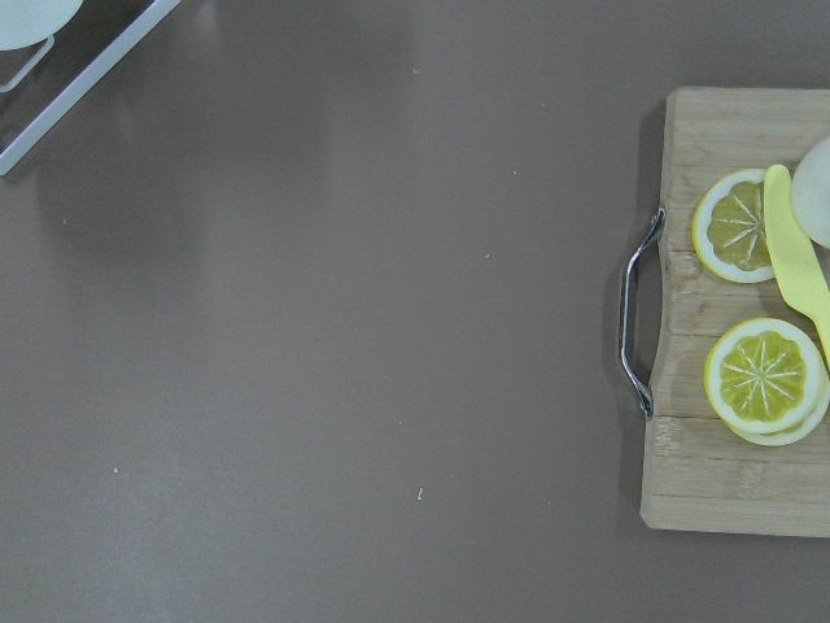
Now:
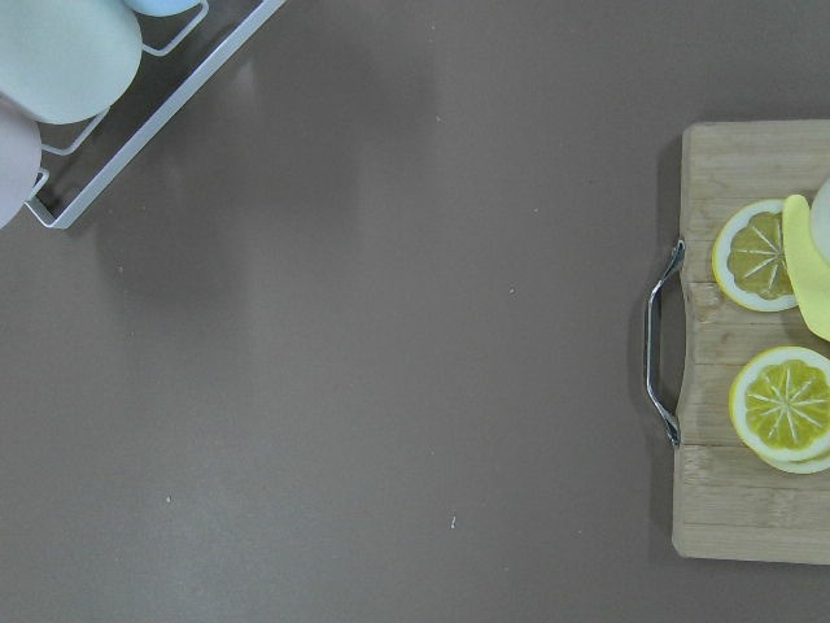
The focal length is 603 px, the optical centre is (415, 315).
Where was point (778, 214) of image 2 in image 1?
[760, 184]
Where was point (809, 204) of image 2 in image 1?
[791, 175]
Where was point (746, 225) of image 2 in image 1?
[727, 194]
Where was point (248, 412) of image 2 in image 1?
[204, 378]
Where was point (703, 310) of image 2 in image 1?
[681, 280]
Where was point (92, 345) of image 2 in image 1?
[32, 304]
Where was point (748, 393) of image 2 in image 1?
[724, 365]
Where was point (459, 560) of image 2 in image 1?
[425, 532]
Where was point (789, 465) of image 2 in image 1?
[759, 437]
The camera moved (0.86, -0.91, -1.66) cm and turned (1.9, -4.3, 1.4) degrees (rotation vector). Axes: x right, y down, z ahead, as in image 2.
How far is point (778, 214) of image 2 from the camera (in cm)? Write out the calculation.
Match in image 1: (760, 184)
Lens distortion: small
Corrected for the turn = (760, 184) rotated by (-1.9, 4.3, -1.4) degrees = (817, 190)
Parallax in x = 817 - 778 = 39 px
Pixels from centre = 817 - 415 = 402 px
Depth = (focal length * move right - pixels from centre * move ahead) / parallax = (603 * 0.86 - 402 * (-1.66)) / 39 = (518.58 - (-667.32)) / 39 = 1185.9 / 39 = 30.4 cm
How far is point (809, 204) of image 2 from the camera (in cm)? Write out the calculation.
Match in image 1: (791, 175)
Lens distortion: small
Corrected for the turn = (791, 175) rotated by (-1.9, 4.3, -1.4) degrees = (850, 179)
Parallax in x = 850 - 809 = 41 px
Pixels from centre = 850 - 415 = 435 px
Depth = (focal length * move right - pixels from centre * move ahead) / parallax = (603 * 0.86 - 435 * (-1.66)) / 41 = (518.58 - (-722.1)) / 41 = 1240.68 / 41 = 30.3 cm
